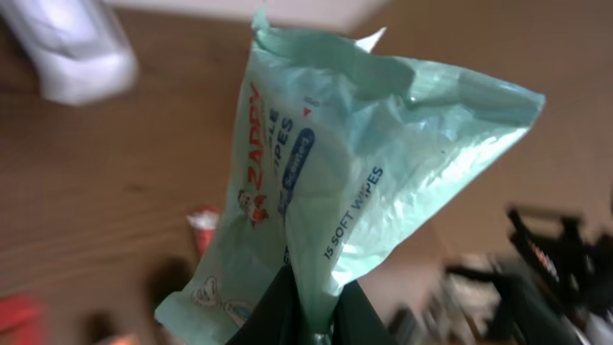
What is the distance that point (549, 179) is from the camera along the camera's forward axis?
79.5cm

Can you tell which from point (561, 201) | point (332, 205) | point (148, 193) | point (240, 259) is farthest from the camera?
point (561, 201)

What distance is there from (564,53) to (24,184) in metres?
1.033

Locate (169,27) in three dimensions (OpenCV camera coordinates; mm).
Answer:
(-244, -253, 537)

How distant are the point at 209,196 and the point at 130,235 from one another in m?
0.124

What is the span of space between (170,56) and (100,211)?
28.3 centimetres

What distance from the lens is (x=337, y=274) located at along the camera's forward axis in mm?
74

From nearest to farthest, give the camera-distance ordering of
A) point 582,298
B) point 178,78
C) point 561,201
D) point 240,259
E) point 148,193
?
point 240,259, point 582,298, point 148,193, point 178,78, point 561,201

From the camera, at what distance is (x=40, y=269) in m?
0.318

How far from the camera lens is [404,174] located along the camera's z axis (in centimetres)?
7.2

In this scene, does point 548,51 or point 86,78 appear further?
point 548,51

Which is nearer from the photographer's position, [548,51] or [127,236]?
[127,236]

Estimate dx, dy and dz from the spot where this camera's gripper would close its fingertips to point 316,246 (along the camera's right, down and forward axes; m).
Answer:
(0.003, -0.016, -0.019)

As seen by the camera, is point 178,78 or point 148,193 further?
point 178,78

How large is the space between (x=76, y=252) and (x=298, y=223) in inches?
14.81

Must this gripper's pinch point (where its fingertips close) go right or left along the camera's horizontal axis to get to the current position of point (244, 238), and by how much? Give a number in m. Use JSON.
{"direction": "left", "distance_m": 0.024}

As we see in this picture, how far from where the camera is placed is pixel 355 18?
2.777ft

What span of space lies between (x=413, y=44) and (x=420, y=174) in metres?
0.897

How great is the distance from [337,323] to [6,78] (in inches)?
18.80

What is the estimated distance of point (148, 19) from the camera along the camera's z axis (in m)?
0.513

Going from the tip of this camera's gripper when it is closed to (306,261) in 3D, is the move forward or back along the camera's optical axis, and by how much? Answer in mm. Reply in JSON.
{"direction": "back", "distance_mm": 19}

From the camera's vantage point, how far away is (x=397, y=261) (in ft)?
2.588

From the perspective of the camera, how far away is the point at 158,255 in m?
0.402

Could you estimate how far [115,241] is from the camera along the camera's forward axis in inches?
14.71

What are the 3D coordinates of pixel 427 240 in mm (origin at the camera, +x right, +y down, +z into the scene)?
(360, 203, 941)

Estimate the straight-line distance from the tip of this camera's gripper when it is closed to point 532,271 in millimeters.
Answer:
316

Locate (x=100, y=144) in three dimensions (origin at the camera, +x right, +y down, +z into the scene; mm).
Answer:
(-270, -37, 398)
